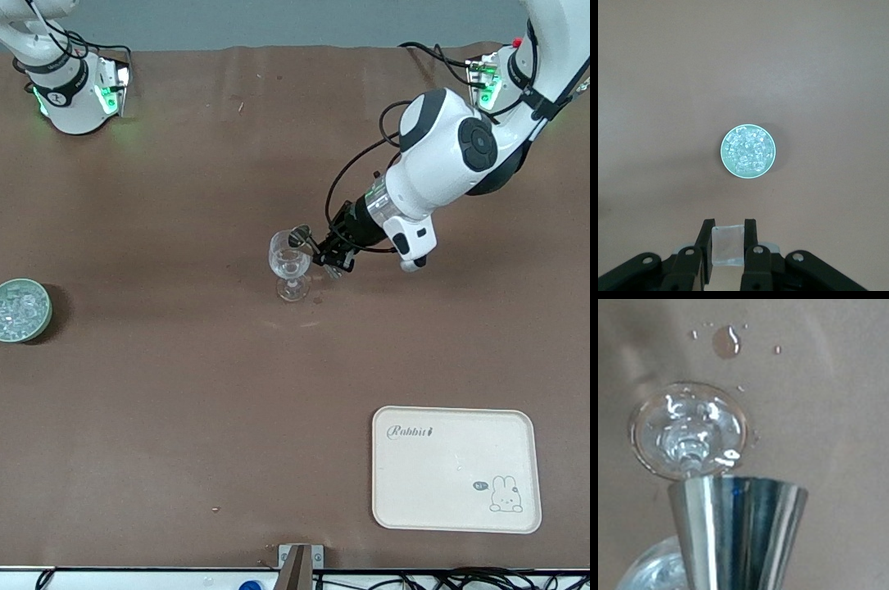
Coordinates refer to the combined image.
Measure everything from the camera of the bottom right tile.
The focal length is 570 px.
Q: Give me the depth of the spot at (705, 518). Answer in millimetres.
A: Around 148 millimetres.
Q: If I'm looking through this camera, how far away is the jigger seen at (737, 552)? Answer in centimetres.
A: Close to 14.6 centimetres.
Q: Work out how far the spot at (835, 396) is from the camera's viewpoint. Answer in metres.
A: I'd estimate 0.331 metres.
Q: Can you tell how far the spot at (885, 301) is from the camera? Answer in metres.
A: I'd estimate 0.298 metres.
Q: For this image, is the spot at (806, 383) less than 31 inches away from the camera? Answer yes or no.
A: yes
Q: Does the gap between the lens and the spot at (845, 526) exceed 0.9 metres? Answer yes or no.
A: no
